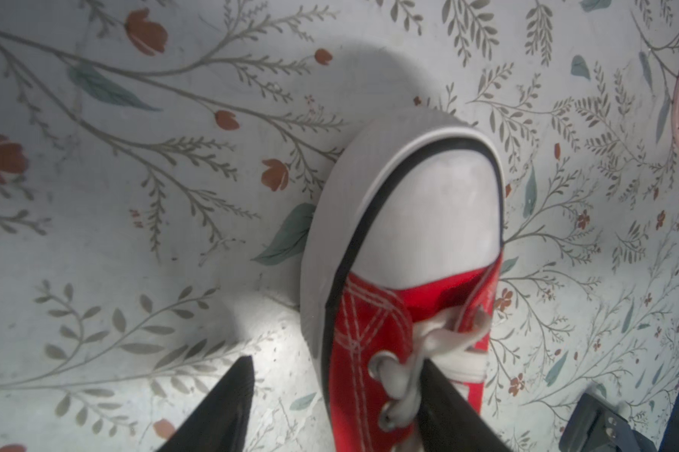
The gripper should point straight at the shoe @ [400, 266]. How far must it move in each in-plane direction? Report lengths in centimetres.
Right 2.1 cm and up 4.3 cm
